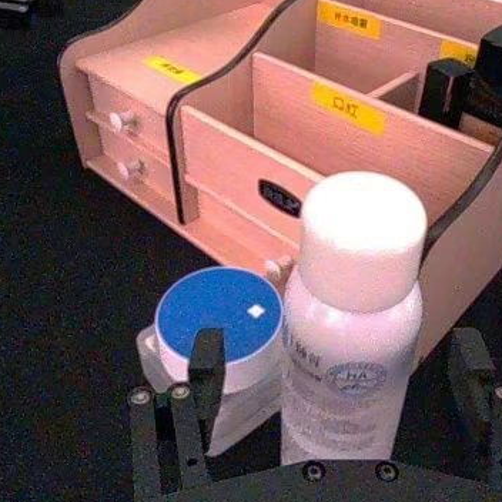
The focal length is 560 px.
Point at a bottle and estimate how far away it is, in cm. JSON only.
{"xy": [350, 318], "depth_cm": 15.7}
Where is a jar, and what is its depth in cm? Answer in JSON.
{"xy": [220, 297], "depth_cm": 24.5}
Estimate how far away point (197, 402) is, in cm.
13.6
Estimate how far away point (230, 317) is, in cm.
23.6
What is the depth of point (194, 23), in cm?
43.3
